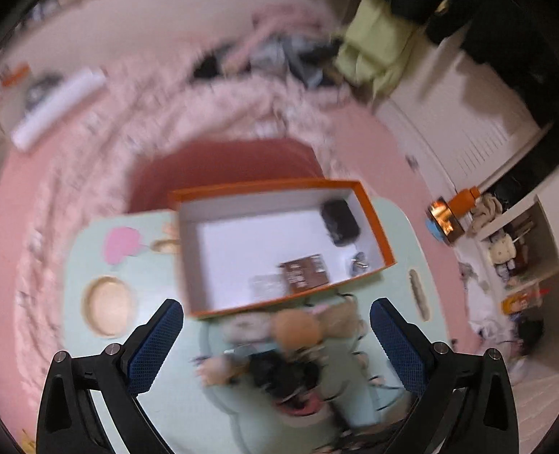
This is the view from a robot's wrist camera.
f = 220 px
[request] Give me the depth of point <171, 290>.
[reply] 235 millimetres
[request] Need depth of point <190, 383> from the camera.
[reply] 186 millimetres
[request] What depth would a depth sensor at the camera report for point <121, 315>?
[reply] 197 millimetres
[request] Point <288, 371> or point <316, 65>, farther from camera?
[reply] point <316, 65>
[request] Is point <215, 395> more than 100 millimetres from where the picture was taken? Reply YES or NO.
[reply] YES
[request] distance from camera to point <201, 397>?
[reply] 182 millimetres
